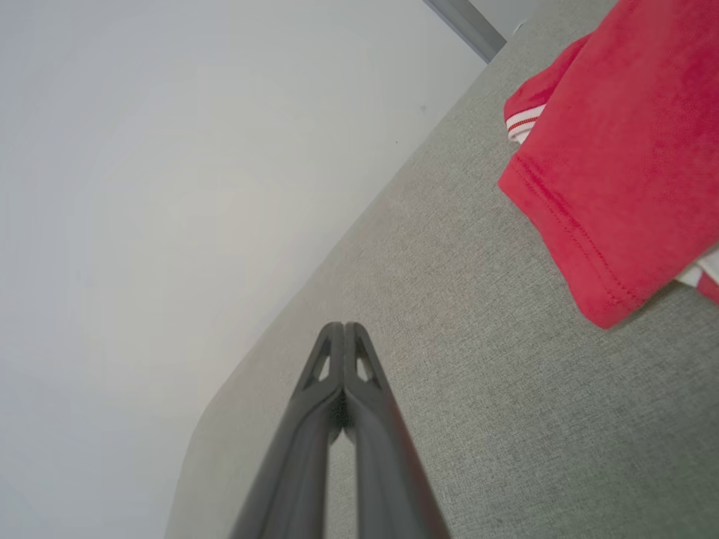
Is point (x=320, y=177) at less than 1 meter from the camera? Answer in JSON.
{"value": true}

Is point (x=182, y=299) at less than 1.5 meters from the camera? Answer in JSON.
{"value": true}

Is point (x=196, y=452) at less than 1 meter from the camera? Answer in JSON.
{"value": true}

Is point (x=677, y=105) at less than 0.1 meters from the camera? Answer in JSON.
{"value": false}

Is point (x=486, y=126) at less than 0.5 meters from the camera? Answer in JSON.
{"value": true}

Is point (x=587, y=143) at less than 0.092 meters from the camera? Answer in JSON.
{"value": false}

